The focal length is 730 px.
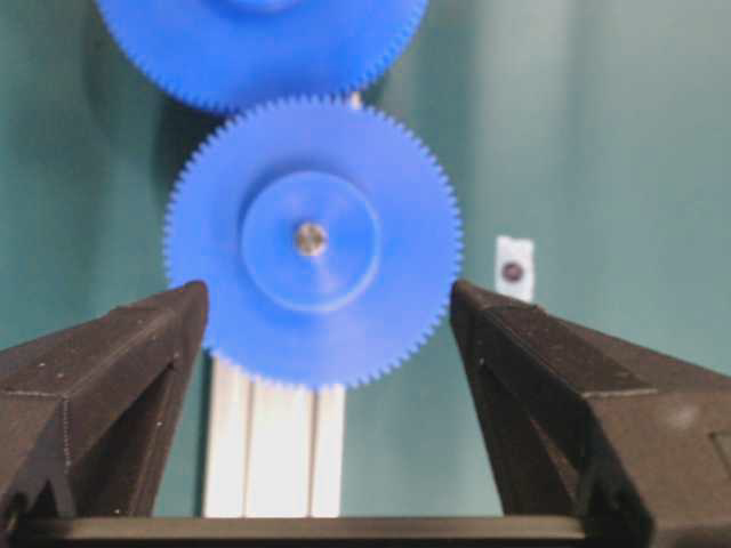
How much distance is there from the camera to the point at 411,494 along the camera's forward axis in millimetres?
355

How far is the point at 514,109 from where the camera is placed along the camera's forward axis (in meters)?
0.370

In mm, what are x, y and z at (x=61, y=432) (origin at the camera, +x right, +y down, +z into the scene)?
(-36, 20, 90)

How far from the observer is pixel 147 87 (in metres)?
0.378

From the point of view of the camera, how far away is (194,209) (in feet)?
1.031

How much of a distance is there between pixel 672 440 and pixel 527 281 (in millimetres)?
276

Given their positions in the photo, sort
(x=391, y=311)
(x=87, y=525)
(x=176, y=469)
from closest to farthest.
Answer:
(x=87, y=525), (x=391, y=311), (x=176, y=469)

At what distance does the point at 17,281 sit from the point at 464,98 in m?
0.245

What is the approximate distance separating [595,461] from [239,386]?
0.871 feet

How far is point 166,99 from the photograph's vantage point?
1.238ft

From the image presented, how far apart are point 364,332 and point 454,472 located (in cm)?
9.9

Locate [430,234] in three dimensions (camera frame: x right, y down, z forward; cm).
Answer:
(3.3, -1.5, 31.0)

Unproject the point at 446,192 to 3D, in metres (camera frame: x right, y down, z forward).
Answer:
(0.040, -0.033, 0.314)

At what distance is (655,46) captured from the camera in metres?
0.370

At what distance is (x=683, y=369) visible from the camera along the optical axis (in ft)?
0.347

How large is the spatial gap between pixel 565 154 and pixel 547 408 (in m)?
0.278

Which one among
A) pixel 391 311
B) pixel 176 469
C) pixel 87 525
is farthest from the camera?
pixel 176 469

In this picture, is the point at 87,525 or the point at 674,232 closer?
the point at 87,525

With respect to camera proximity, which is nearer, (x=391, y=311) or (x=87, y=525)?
(x=87, y=525)

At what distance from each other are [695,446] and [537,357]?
0.095 ft

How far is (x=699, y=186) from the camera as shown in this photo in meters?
0.362

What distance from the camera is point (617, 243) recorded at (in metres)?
0.362

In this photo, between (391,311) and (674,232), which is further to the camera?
(674,232)
